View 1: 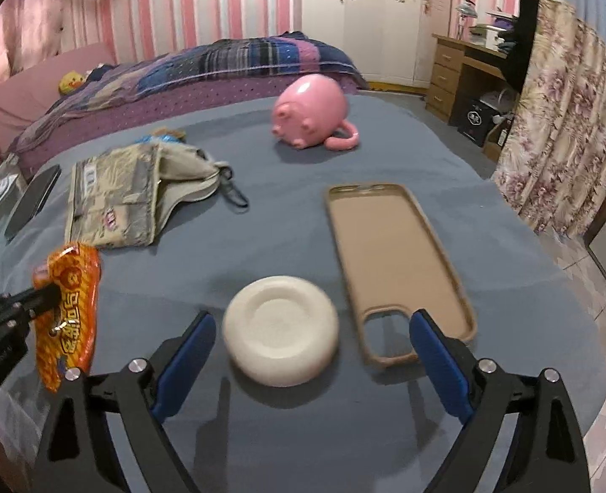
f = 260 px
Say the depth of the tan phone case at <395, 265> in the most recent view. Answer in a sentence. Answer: The camera's distance to the tan phone case at <395, 265> in the most recent view comes out to 16.7 cm.
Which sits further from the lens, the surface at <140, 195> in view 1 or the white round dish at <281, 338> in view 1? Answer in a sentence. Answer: Between the surface at <140, 195> in view 1 and the white round dish at <281, 338> in view 1, the one that lies farther from the camera is the surface at <140, 195> in view 1.
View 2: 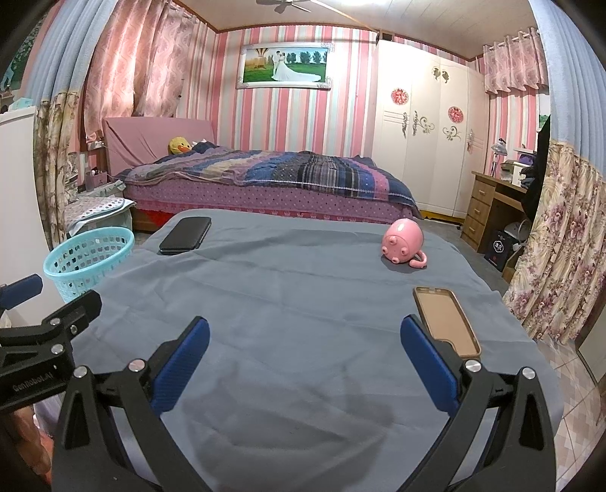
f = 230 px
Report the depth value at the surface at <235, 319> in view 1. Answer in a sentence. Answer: The camera depth at the surface at <235, 319> in view 1 is 12.8 cm.
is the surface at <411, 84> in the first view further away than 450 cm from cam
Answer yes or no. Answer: No.
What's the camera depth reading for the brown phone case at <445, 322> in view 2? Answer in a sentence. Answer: The brown phone case at <445, 322> in view 2 appears at a camera distance of 27.5 cm.
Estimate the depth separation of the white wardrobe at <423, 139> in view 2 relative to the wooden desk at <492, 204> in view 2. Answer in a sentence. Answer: The camera's distance to the white wardrobe at <423, 139> in view 2 is greater than its distance to the wooden desk at <492, 204> in view 2 by 66.7 cm.
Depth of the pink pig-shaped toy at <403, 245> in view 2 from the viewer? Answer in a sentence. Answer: The pink pig-shaped toy at <403, 245> in view 2 lies at roughly 40.4 cm from the camera.
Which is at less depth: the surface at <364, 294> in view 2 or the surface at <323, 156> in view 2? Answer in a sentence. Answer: Between the surface at <364, 294> in view 2 and the surface at <323, 156> in view 2, the one closer to the camera is the surface at <364, 294> in view 2.
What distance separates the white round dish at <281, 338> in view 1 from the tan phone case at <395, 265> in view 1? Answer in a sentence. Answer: The Euclidean distance from the white round dish at <281, 338> in view 1 to the tan phone case at <395, 265> in view 1 measures 9.1 cm.
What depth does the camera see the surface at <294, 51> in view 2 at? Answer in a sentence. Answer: Relative to the camera, the surface at <294, 51> in view 2 sits at a depth of 240.2 cm.
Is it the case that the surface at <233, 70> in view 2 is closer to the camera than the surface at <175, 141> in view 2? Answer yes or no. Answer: No.
